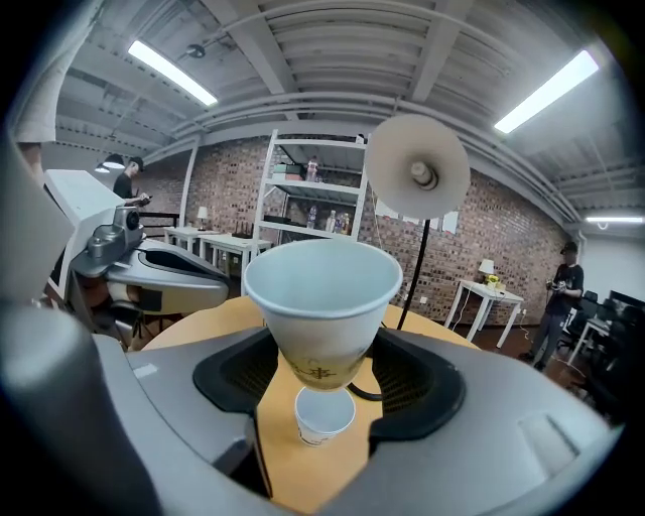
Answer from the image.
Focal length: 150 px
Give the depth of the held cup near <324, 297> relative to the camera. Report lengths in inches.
4.1 inches

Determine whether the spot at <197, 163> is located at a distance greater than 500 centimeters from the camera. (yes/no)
no

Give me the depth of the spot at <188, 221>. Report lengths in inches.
89.6 inches

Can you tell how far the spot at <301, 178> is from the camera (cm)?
136.0 centimeters

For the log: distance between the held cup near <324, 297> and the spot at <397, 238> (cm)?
190.4 centimeters

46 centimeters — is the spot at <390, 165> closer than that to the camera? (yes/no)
yes

